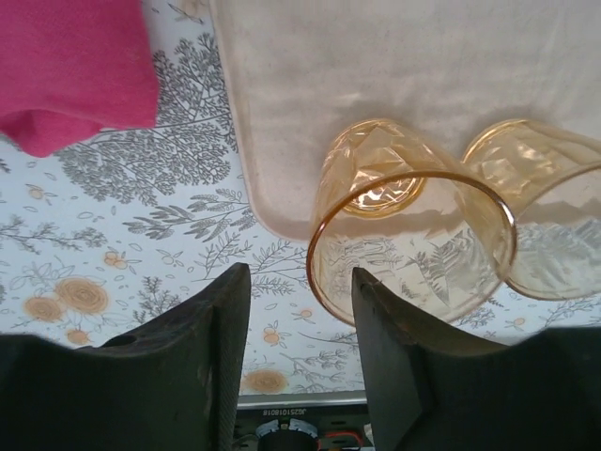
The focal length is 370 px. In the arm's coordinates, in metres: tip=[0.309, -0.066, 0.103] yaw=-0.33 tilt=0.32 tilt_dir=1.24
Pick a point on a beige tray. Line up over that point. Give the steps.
Beige tray: at (447, 68)
Going straight down, the gripper lands at: (301, 178)
Offset right in the picture ≈ 0.076 m
Offset up in the picture ≈ 0.064 m
Picture right, in the arm's axes = (cos(yaw), sin(yaw)) = (cos(-0.33), sin(-0.33)) = (0.946, -0.324)
Picture up, in the arm's axes = (-sin(yaw), cos(yaw)) = (0.324, 0.946)
Move = offset right × picture right + offset up × picture up = 0.076 × (0.946, -0.324) + 0.064 × (0.324, 0.946) = (0.093, 0.036) m
New position = tip + move = (0.309, -0.066) + (0.093, 0.036) = (0.402, -0.030) m
Length of the move = √(0.093² + 0.036²) = 0.100 m
Lined up before the move (within 0.02 m)? 0.100 ≥ 0.02, so no
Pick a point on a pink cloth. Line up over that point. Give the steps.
Pink cloth: at (78, 75)
Going straight down, the gripper lands at: (301, 178)
Offset right in the picture ≈ -0.100 m
Offset up in the picture ≈ 0.067 m
Picture right, in the arm's axes = (cos(yaw), sin(yaw)) = (cos(-0.33), sin(-0.33)) = (0.946, -0.324)
Picture up, in the arm's axes = (-sin(yaw), cos(yaw)) = (0.324, 0.946)
Move = offset right × picture right + offset up × picture up = -0.100 × (0.946, -0.324) + 0.067 × (0.324, 0.946) = (-0.073, 0.096) m
New position = tip + move = (0.309, -0.066) + (-0.073, 0.096) = (0.236, 0.030) m
Length of the move = √((-0.073)² + 0.096²) = 0.121 m
Lined up before the move (within 0.02 m)? 0.121 ≥ 0.02, so no
